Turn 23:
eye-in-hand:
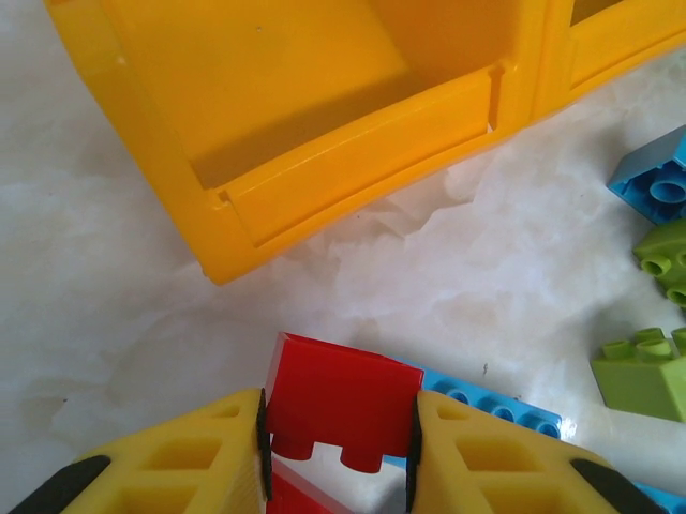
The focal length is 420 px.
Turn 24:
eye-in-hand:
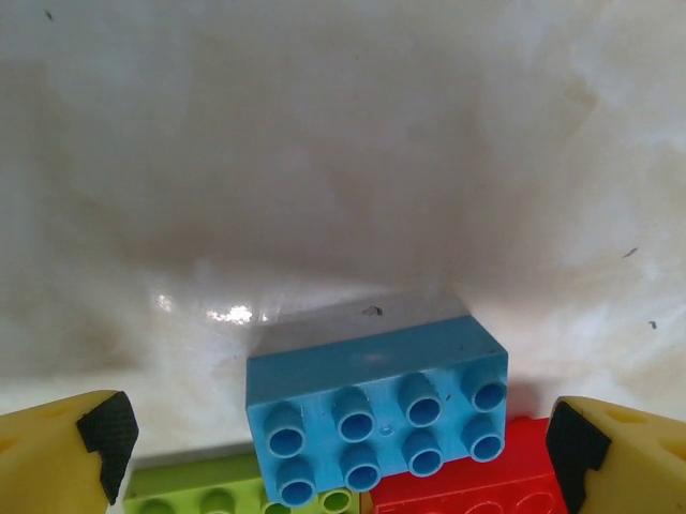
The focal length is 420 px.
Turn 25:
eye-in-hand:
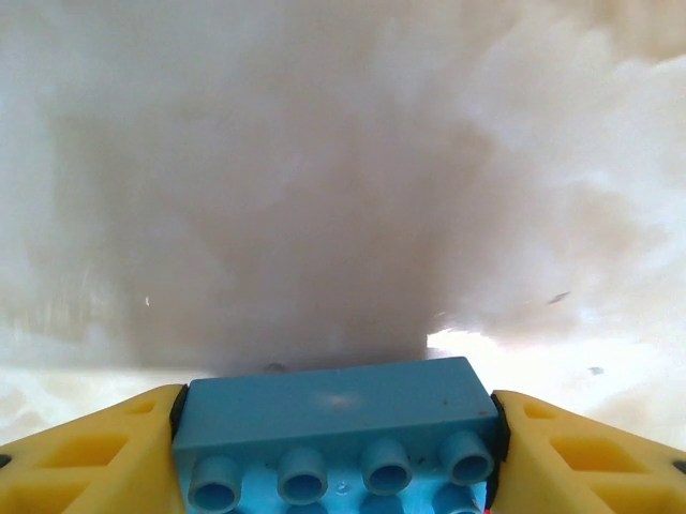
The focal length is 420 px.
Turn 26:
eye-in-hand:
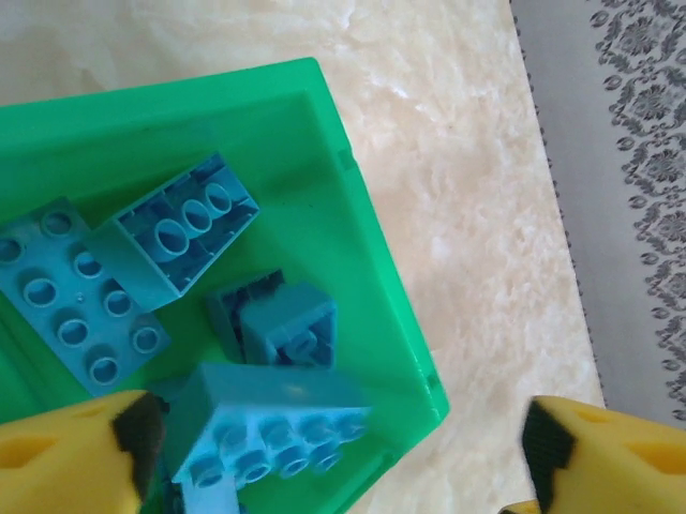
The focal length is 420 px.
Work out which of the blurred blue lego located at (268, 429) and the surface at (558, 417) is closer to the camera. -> surface at (558, 417)
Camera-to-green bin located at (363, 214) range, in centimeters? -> 14.6
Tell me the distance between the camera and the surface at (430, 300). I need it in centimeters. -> 28.1
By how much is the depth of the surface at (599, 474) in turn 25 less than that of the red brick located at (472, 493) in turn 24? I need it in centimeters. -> 5.1
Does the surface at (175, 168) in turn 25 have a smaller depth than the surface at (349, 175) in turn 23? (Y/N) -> Y.
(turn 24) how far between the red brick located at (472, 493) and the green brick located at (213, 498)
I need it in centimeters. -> 6.9
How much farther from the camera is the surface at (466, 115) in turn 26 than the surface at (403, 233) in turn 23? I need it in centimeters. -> 15.9
